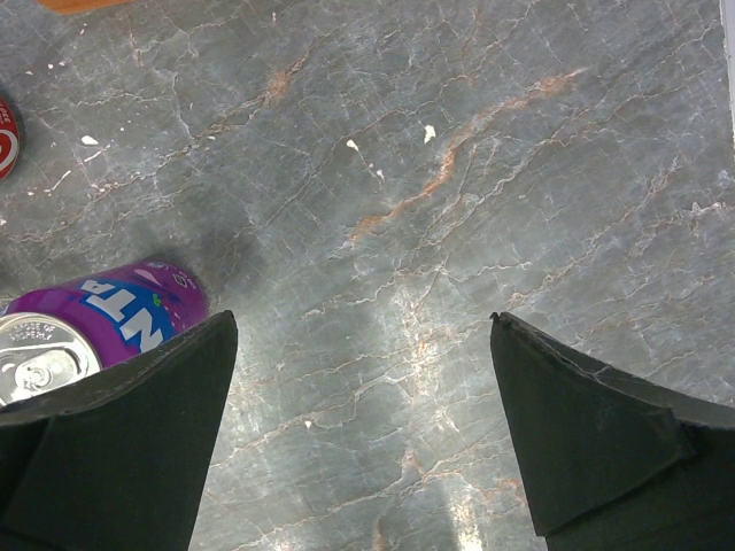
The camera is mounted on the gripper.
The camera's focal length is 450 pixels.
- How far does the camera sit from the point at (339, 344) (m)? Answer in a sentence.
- The distance between the lens and the point at (339, 344) is 0.296m.
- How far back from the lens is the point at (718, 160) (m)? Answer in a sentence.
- The point at (718, 160) has a depth from the camera of 0.278m.
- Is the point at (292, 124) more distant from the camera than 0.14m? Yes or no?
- yes
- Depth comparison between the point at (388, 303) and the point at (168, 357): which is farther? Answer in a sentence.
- Depth comparison of the point at (388, 303) and the point at (168, 357): the farther is the point at (388, 303).
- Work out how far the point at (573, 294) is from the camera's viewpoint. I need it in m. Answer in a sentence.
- The estimated depth of the point at (573, 294) from the camera is 0.292m.
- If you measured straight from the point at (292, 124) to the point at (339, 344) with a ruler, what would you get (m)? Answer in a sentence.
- Taking depth into account, the point at (292, 124) and the point at (339, 344) are 0.142m apart.
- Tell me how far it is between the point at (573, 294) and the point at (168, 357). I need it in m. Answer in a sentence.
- The real-world distance between the point at (573, 294) and the point at (168, 357) is approximately 0.261m.
